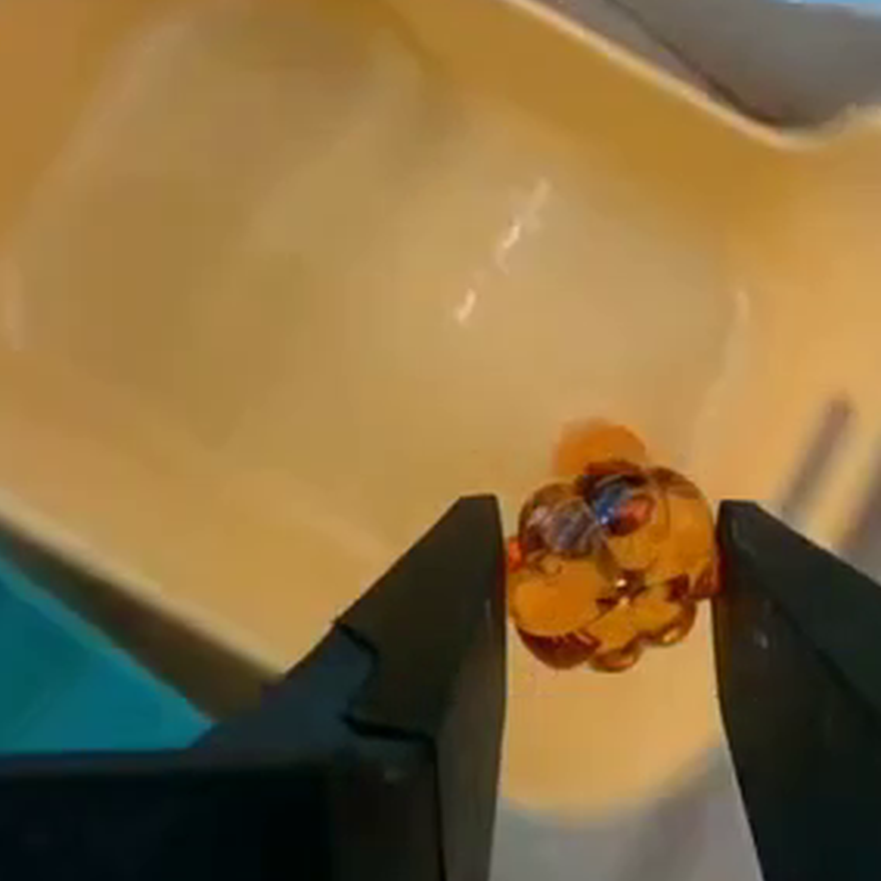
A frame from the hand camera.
Operator: In this image, is the orange pumpkin at pixel (606,566) narrower than 0.8 cm?
(a) No
(b) Yes
Robot: a
Operator: What's the distance to the orange bin at pixel (138,271) from the camera position?
(a) 44.9 cm
(b) 24.8 cm
(c) 13.7 cm
Robot: b
